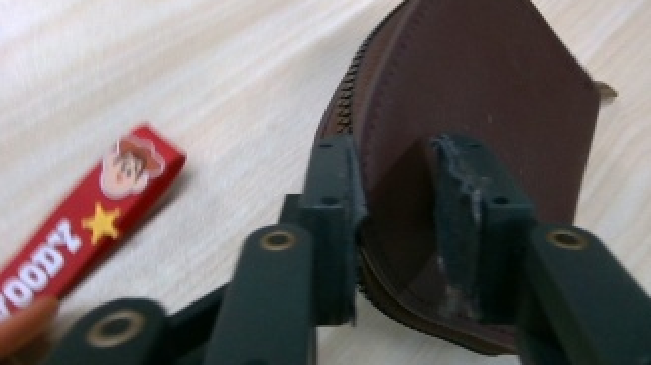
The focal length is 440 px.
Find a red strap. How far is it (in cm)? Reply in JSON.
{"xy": [101, 212], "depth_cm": 12.1}
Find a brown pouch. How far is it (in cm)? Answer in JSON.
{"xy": [466, 69], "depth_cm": 14.0}
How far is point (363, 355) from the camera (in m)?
0.129
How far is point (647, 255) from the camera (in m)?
0.160
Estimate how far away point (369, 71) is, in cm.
11.9
